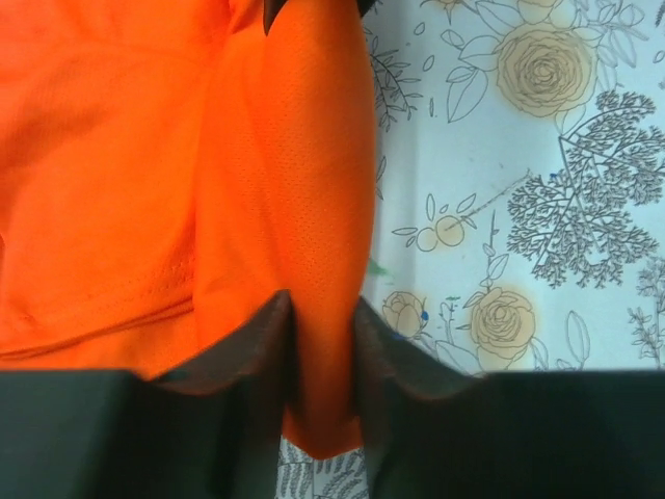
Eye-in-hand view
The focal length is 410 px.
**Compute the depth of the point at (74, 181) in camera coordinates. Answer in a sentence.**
The point at (74, 181) appears at a camera distance of 16.1 centimetres.

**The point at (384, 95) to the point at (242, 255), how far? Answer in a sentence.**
In the real scene, the point at (384, 95) and the point at (242, 255) are separated by 9.1 centimetres, point to point.

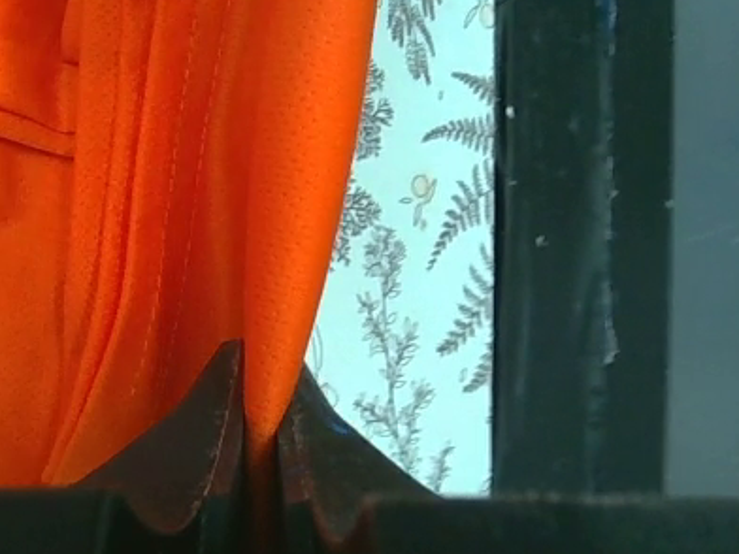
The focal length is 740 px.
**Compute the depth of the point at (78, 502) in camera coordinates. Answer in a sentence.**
The point at (78, 502) appears at a camera distance of 3.6 centimetres.

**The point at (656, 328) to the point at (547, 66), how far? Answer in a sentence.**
In the real scene, the point at (656, 328) and the point at (547, 66) are separated by 13.5 centimetres, point to point.

